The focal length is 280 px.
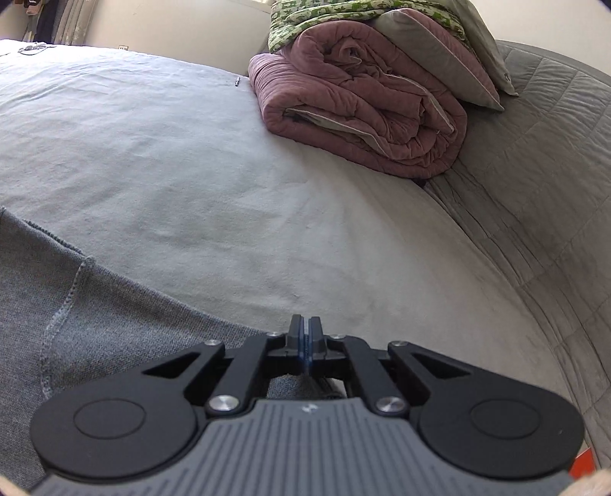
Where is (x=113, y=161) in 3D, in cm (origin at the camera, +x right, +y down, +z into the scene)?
(-20.1, -9.4, 23.3)

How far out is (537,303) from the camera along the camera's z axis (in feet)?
1.276

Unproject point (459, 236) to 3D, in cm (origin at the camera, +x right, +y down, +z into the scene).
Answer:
(30.0, -3.3, 50.3)

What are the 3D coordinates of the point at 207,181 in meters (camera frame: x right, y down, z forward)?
(-0.105, -0.076, 0.279)

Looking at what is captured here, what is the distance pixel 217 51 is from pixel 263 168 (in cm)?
182.8

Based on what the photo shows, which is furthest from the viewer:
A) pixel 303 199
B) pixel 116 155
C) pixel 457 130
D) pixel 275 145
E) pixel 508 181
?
pixel 457 130

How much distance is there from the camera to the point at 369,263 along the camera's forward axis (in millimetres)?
295

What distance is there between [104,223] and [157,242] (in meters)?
0.049

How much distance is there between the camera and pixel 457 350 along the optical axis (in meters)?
0.249

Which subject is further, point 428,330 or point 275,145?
point 275,145

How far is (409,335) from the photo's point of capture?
0.773 feet

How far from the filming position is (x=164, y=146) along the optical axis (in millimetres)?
297

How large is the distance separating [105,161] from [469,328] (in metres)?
0.442

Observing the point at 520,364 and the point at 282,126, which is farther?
the point at 282,126

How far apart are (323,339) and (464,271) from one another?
37.5 centimetres

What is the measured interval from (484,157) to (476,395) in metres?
0.711

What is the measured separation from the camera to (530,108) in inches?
19.72

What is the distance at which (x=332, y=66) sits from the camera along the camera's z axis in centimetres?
48.2

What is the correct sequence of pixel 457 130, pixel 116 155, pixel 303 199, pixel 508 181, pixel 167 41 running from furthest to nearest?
1. pixel 167 41
2. pixel 457 130
3. pixel 508 181
4. pixel 303 199
5. pixel 116 155

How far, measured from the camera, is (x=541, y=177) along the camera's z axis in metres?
0.444

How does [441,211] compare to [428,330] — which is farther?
[441,211]

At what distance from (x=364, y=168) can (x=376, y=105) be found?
5.69 inches

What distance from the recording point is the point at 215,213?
246mm
